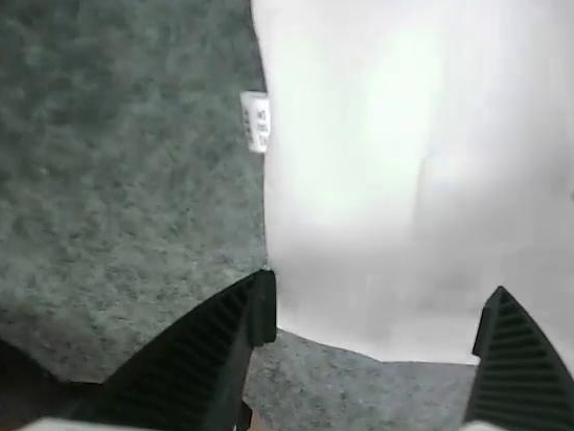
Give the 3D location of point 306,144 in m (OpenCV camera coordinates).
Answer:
(0.005, -0.016, 0.107)

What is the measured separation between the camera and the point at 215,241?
0.410 feet

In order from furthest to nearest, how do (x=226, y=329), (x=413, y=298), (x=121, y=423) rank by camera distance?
(x=413, y=298)
(x=226, y=329)
(x=121, y=423)

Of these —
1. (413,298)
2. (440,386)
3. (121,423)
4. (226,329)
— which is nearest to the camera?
(121,423)

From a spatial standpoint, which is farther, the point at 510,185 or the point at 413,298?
the point at 413,298

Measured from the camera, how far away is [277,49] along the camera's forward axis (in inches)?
3.78

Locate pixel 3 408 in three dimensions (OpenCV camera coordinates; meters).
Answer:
(-0.102, 0.070, 0.176)

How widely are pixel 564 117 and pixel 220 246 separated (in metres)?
0.087

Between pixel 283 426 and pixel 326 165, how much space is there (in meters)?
0.103

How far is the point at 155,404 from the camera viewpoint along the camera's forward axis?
8.5 centimetres

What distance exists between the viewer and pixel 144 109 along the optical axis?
10.6 cm

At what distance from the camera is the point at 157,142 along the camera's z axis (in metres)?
0.110

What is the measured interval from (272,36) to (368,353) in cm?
9.7

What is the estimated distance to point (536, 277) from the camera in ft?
0.404

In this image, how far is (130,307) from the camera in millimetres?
141

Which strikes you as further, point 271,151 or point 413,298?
point 413,298

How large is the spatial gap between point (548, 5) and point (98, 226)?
0.373 feet

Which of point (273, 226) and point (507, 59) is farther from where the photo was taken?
point (273, 226)

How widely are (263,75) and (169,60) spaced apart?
0.065 ft

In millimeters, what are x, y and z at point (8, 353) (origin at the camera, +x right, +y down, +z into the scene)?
(-90, 44, 157)

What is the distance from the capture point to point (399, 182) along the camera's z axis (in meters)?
0.111

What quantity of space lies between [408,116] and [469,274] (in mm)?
49

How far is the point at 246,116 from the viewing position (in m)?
0.105
